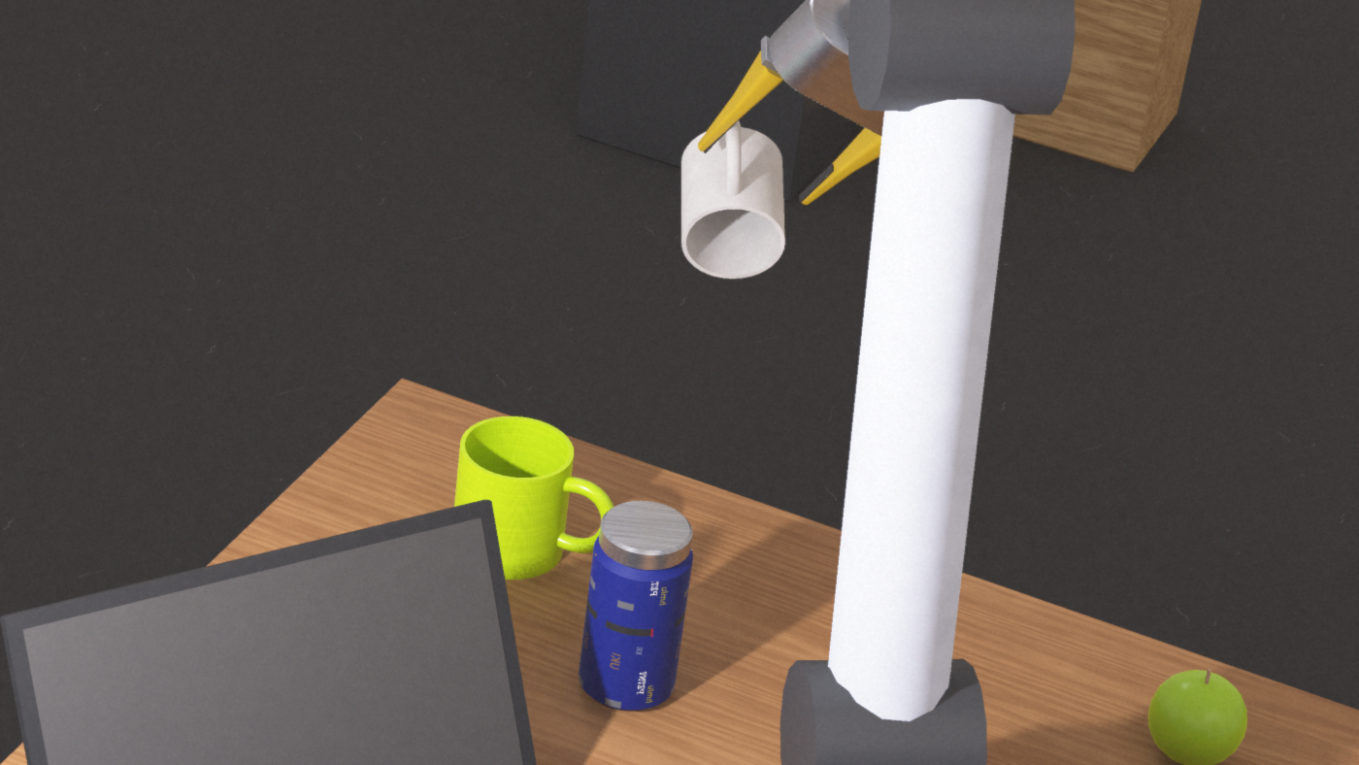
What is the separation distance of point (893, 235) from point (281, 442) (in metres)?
1.88

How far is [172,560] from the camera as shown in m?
3.40

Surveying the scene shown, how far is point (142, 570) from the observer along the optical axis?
3378 mm

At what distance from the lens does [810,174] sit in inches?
165.28

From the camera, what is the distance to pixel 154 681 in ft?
6.21

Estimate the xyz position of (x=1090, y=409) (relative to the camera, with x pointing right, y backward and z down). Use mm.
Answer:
(465, -3833, 30)

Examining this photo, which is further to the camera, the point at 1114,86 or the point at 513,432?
the point at 1114,86

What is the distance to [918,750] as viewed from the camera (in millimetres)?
1892

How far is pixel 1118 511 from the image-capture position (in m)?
3.67

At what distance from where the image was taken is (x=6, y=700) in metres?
3.18

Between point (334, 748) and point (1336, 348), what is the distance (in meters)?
2.29

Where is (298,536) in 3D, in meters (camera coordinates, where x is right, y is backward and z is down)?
(-0.251, -2.238, 0.102)

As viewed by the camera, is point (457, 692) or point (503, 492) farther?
point (503, 492)

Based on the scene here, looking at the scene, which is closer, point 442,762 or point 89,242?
point 442,762

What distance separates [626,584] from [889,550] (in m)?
0.26

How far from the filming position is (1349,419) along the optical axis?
3876mm

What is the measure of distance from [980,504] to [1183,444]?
11.35 inches
